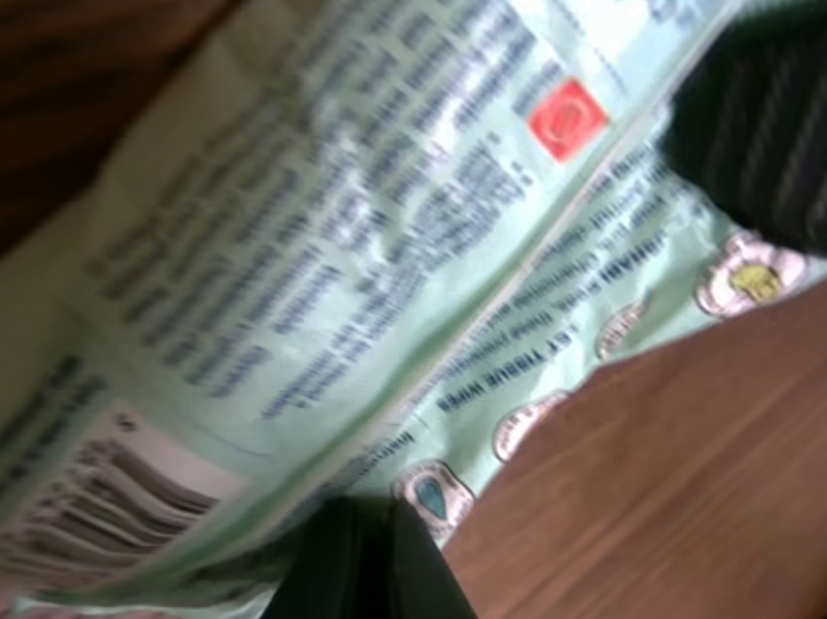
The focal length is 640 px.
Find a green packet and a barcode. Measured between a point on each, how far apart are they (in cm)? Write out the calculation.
Green packet: at (381, 233), depth ~ 6.3 cm
Barcode: at (111, 511), depth ~ 7.0 cm
Gap across the image ~ 4.2 cm
Depth gap = 7.0 - 6.3 = 0.7 cm
Distance = sqrt(gap across the image**2 + depth gap**2) = sqrt(4.2**2 + 0.7**2) = 4.3 cm
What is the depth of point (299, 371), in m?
0.067
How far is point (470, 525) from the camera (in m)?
0.132
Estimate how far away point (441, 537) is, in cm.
8.8
